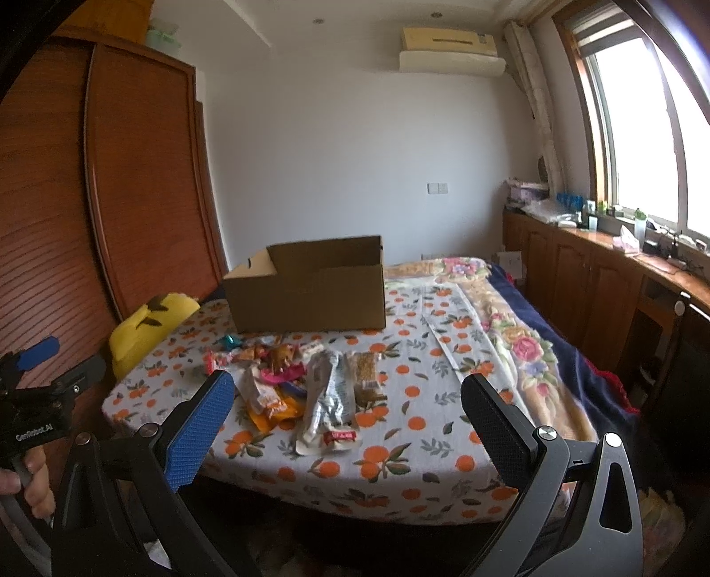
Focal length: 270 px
measured depth of pixel (526, 187): 65.5 inches
pixel (378, 69) depth value: 65.2 inches
d(pixel (378, 69), pixel (232, 424)): 95.8 inches
sensor-to-pixel (169, 250) distance: 39.9 inches
pixel (232, 424) or pixel (555, 192) in front: pixel (232, 424)
real distance pixel (526, 187) to pixel (169, 250): 92.1 inches
pixel (555, 192) to pixel (123, 400) dist: 96.7 inches
